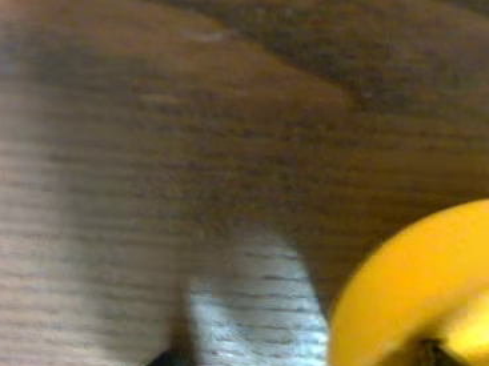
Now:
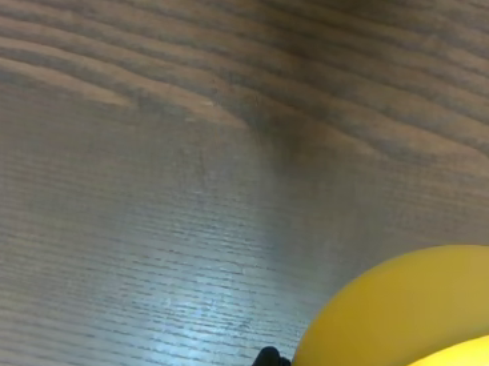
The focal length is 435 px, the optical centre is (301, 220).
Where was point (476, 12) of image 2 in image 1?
out of view
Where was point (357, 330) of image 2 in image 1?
moved
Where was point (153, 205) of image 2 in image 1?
[115, 324]
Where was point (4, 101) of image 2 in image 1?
out of view
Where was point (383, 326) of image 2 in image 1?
moved
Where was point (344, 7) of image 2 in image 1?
out of view
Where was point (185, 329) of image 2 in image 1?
out of view
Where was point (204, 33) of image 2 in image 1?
out of view
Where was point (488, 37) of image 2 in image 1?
out of view
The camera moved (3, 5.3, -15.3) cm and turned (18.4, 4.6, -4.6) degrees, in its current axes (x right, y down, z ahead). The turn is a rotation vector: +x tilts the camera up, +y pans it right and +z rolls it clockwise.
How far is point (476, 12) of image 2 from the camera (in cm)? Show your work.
In image 1: out of view, so can't triangulate
Estimated depth ≈ 23.0 cm
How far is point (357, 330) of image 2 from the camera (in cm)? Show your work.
In image 1: it moved, so can't triangulate
Estimated depth ≈ 7.7 cm
